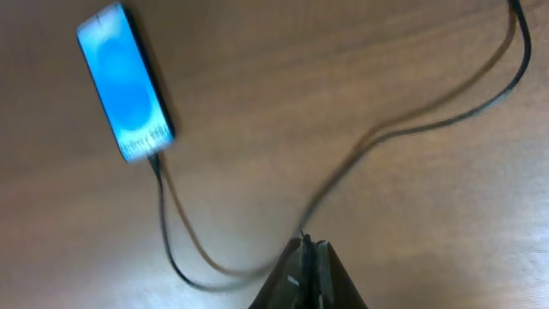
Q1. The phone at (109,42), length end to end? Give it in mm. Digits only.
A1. 173

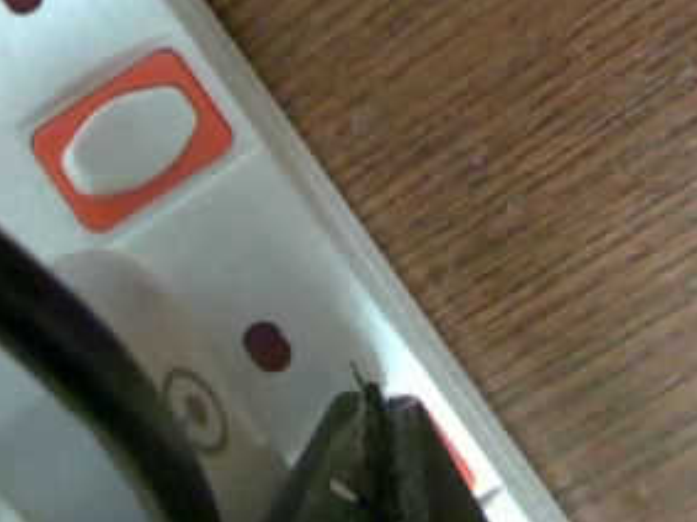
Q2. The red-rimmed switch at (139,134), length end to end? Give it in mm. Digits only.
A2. 22

